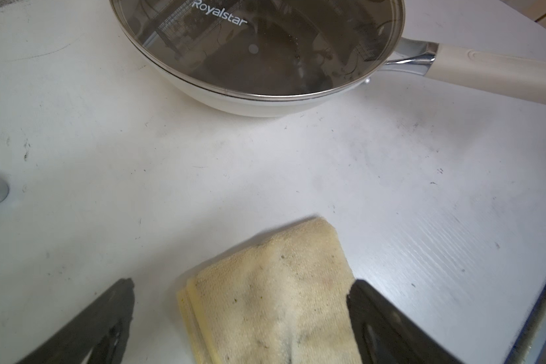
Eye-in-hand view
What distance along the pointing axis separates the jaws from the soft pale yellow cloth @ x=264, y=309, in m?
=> 0.047
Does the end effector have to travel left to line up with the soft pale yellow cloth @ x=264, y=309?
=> no
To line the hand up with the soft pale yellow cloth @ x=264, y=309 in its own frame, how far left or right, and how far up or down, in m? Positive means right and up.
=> (0.018, -0.089)
